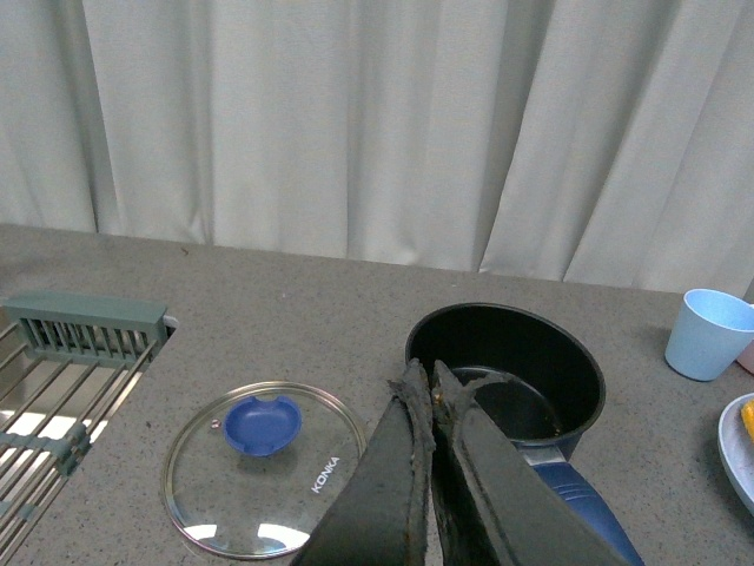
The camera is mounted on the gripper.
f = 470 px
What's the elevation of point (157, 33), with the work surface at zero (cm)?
28.6cm.
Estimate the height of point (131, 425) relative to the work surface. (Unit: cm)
0.0cm.
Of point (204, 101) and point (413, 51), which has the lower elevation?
Point (204, 101).
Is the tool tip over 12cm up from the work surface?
Yes.
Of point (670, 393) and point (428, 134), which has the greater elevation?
Point (428, 134).
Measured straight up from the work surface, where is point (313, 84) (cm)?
24.5cm.
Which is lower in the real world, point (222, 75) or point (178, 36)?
Point (222, 75).
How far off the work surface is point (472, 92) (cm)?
25.1cm.
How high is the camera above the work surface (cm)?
36.0cm.
